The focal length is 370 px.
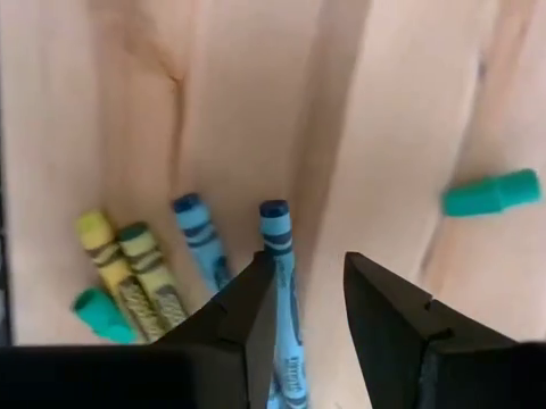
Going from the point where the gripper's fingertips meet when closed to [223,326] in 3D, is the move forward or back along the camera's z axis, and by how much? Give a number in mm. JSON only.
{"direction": "back", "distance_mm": 46}

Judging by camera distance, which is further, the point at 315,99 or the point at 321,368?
the point at 321,368

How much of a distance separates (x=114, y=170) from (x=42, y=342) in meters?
0.067

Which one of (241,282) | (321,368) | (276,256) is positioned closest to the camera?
(241,282)

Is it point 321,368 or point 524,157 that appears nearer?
point 524,157

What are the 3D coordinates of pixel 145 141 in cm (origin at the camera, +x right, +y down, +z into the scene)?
(-3.5, -1.8, 10.4)

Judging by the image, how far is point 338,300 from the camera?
0.394 feet

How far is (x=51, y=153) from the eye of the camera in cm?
10.4

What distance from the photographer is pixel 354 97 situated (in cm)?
10.1

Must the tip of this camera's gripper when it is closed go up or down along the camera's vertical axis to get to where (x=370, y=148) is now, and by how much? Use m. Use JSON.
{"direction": "up", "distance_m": 0.035}

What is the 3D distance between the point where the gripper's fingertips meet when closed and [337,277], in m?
0.012

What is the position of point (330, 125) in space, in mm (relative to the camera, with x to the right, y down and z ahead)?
(16, -22, 103)

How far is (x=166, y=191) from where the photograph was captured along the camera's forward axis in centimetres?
10.9

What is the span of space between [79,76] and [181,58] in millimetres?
28

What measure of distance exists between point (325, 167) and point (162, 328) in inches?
2.84

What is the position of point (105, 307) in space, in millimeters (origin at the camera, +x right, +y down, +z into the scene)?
(-52, 32, 116)

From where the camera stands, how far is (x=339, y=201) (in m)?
0.110

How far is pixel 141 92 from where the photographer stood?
100mm

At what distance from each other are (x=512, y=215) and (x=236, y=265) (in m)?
0.087

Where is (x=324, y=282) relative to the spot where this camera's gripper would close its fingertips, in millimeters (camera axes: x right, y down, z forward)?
(3, 6, 9)

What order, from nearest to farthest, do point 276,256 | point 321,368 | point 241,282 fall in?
point 241,282
point 276,256
point 321,368

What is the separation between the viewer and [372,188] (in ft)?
0.357

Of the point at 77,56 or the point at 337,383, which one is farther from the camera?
the point at 337,383

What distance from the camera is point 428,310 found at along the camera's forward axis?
2.70 inches

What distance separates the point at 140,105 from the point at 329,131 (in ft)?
0.171

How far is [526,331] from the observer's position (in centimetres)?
12.4

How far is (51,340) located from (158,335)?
0.125 feet
